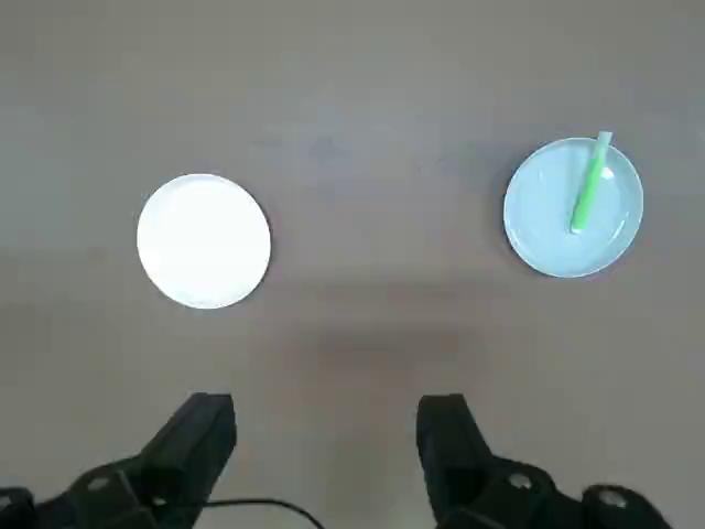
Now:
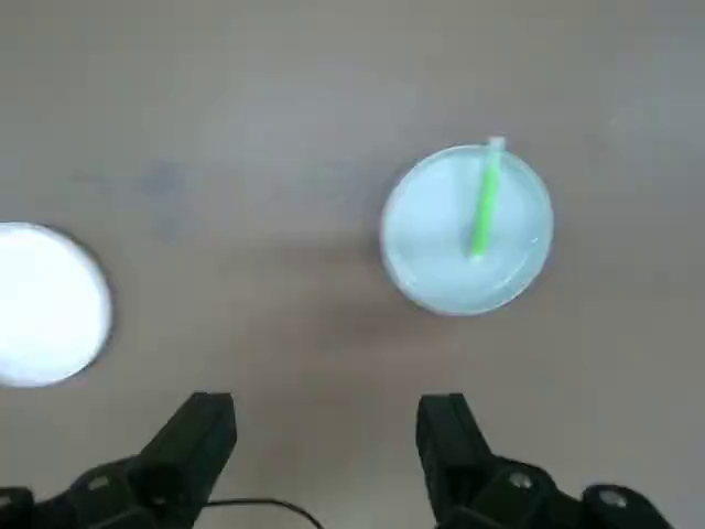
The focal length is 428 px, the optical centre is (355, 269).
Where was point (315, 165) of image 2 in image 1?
[453, 146]
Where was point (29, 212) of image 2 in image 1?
[218, 167]
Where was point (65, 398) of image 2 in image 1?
[224, 325]
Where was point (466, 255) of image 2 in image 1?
[570, 228]
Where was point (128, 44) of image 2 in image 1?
[316, 40]
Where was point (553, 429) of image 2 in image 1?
[630, 384]
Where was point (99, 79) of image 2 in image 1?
[289, 66]
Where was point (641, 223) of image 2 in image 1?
out of view
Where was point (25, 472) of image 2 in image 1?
[184, 385]
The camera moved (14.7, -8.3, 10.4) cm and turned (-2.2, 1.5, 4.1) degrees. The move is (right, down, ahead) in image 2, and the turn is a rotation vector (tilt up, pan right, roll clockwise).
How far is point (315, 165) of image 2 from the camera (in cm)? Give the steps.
In image 1: (453, 146)
Lens distortion: small
With the camera's turn undone = (453, 146) rotated by (2.2, -1.5, -4.1) degrees = (433, 122)
Disparity in x = 433 - 315 = 118 px
Pixels from centre = 433 - 355 = 78 px
Depth = (focal length × move right - pixels from centre × move ahead) / disparity = (428 × 14.7 - 78 × 10.4) / 118 = (6291.6 - 811.2) / 118 = 5480.4 / 118 = 46.4 cm
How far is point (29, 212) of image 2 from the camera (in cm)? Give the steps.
In image 1: (218, 167)
Lens distortion: small
With the camera's turn undone = (218, 167) rotated by (2.2, -1.5, -4.1) degrees = (196, 159)
Disparity in x = 196 - 29 = 167 px
Pixels from centre = 196 - 355 = -159 px
Depth = (focal length × move right - pixels from centre × move ahead) / disparity = (428 × 14.7 - (-159) × 10.4) / 167 = (6291.6 - (-1653.6)) / 167 = 7945.2 / 167 = 47.6 cm
